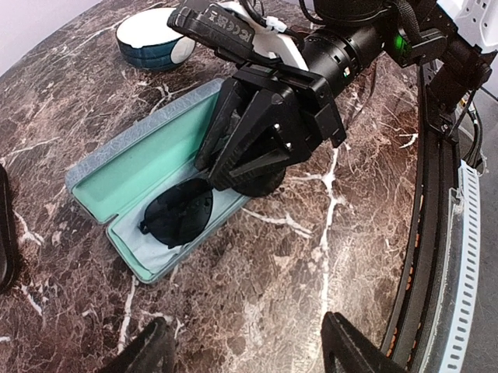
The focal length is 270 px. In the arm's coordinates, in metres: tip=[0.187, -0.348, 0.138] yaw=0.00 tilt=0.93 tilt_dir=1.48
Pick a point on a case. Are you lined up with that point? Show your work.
Case: pixel (114, 183)
Going straight down, the gripper lands at: (230, 325)
Offset right in the picture ≈ -0.097 m
Offset up in the picture ≈ 0.103 m
Picture right, in the arm's axes = (cos(yaw), sin(yaw)) = (cos(0.00), sin(0.00)) = (1.000, 0.000)
Picture up, in the arm's axes = (-sin(yaw), cos(yaw)) = (0.000, 1.000)
Move = offset right × picture right + offset up × picture up = -0.097 × (1.000, 0.000) + 0.103 × (0.000, 1.000) = (-0.097, 0.103) m
New position = tip + move = (0.187, -0.348) + (-0.097, 0.103) = (0.090, -0.245) m
Length of the move = √((-0.097)² + 0.103²) = 0.141 m
Lined up (within 0.02 m)? 0.141 ≥ 0.02, so no
